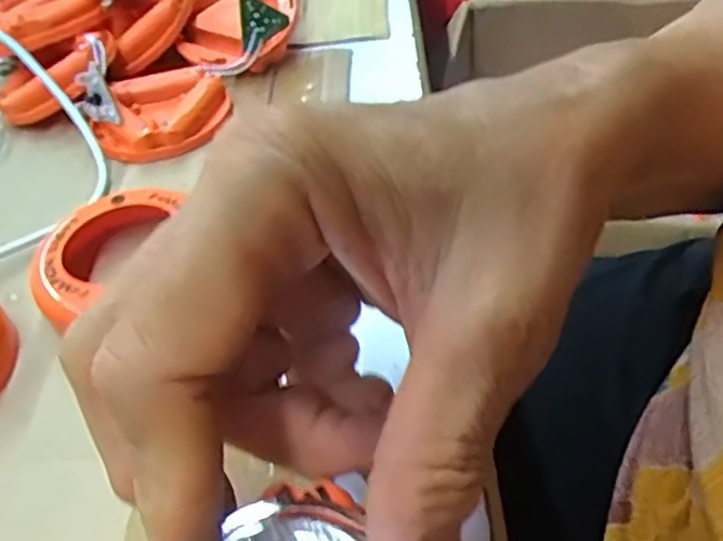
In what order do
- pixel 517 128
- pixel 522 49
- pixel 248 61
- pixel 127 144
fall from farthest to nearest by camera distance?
pixel 522 49 > pixel 248 61 > pixel 127 144 > pixel 517 128

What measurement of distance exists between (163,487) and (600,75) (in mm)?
139

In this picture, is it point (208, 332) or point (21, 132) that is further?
point (21, 132)

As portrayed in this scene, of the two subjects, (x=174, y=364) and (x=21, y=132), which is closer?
(x=174, y=364)

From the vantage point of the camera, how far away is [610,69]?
178 millimetres

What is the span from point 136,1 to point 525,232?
11.77 inches

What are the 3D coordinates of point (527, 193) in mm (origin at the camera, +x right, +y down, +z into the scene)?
(33, -15, 141)

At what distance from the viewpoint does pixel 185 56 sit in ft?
1.133

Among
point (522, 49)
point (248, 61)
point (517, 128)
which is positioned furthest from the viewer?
point (522, 49)

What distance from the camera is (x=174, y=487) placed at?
128 mm

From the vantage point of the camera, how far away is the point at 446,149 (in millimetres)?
141

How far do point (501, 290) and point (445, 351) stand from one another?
0.016 m

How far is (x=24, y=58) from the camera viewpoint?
318 millimetres

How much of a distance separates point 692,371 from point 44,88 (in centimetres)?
29.6

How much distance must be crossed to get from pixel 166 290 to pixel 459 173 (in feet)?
0.198

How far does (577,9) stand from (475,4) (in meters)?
0.194

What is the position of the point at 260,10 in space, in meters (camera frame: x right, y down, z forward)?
(-0.048, -0.124, 0.335)

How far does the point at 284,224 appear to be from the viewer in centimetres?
13.0

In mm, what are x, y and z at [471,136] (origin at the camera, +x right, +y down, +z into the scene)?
(22, -27, 144)

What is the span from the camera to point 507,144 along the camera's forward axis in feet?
0.475

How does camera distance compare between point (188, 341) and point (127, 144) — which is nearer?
point (188, 341)

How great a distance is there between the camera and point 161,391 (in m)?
0.125

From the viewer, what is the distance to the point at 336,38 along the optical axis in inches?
14.72
